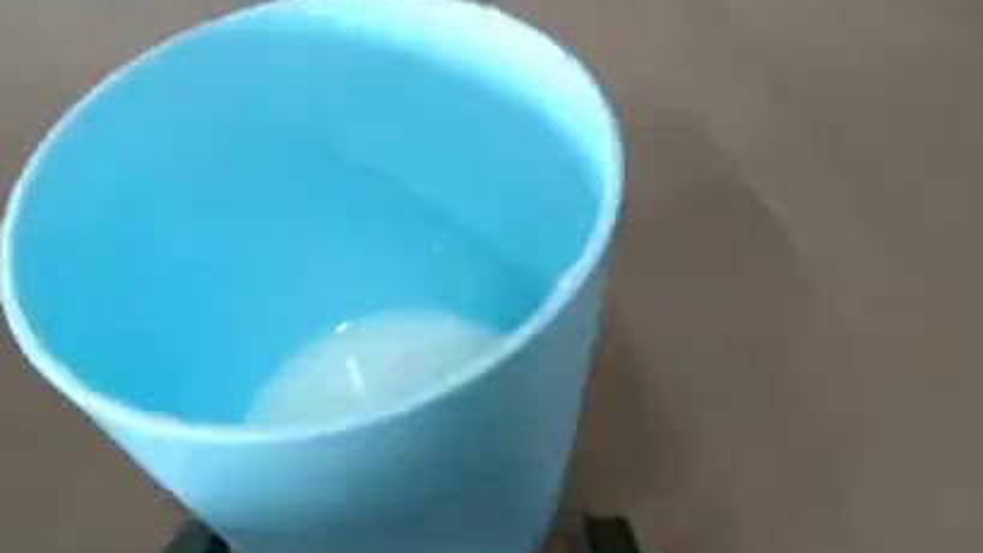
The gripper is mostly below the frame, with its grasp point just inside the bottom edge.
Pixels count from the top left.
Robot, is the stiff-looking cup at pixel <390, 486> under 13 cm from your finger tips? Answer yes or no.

yes

